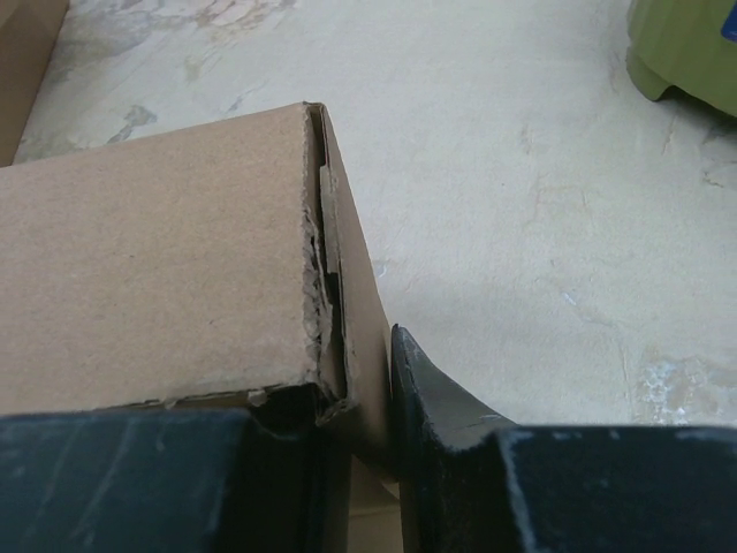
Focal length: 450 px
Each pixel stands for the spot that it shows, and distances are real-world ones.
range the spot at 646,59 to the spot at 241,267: 31.8 centimeters
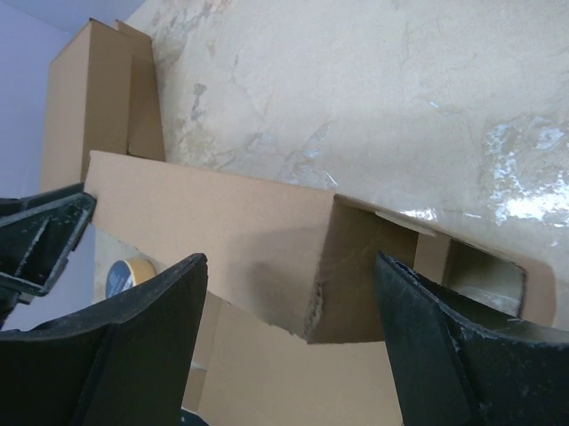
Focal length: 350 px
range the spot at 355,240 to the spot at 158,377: 8.8 centimeters
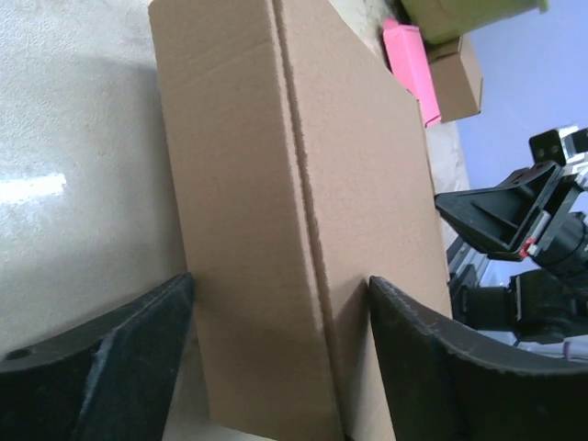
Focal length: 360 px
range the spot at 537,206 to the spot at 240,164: 30.4 centimeters
